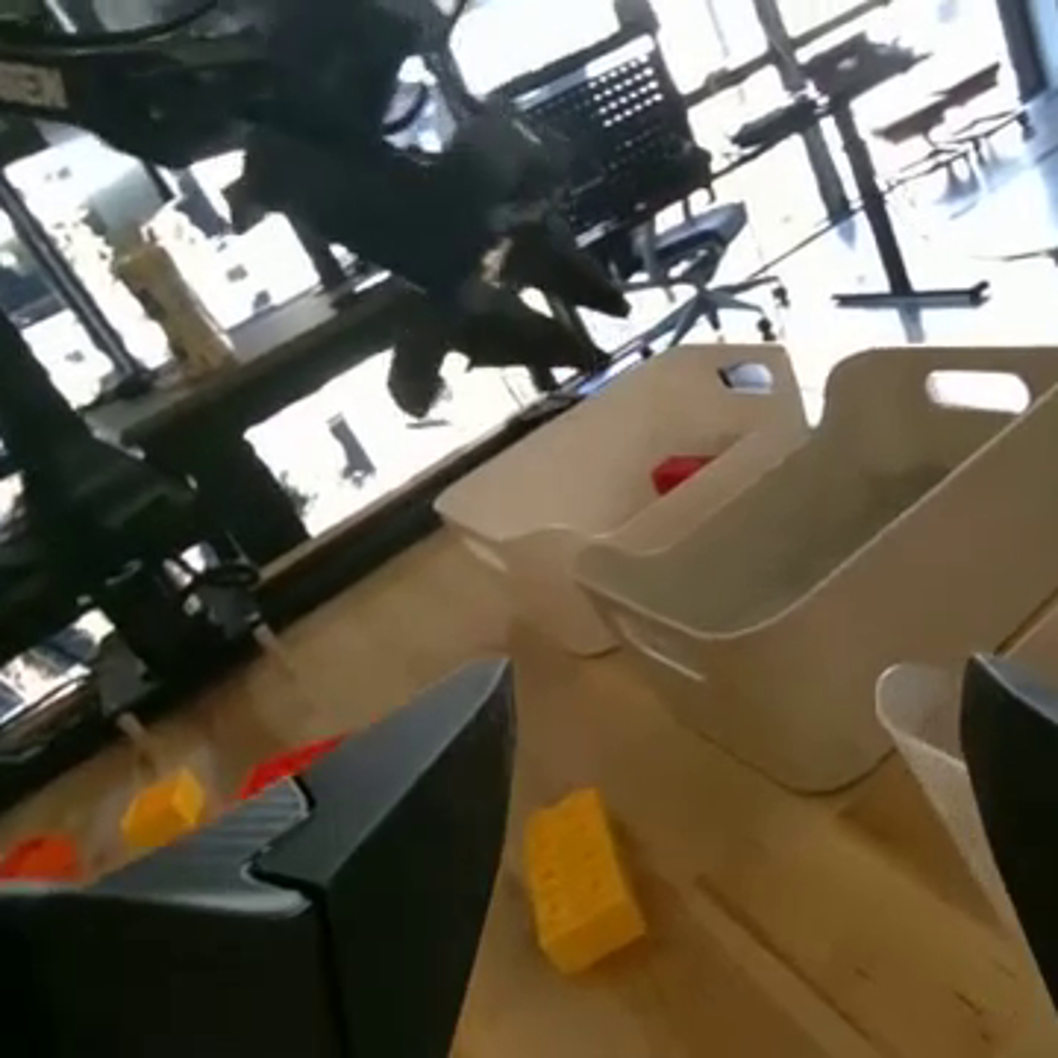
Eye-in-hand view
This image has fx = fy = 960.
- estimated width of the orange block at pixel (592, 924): 1.4 in.
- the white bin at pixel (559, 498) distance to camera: 23.4 in.
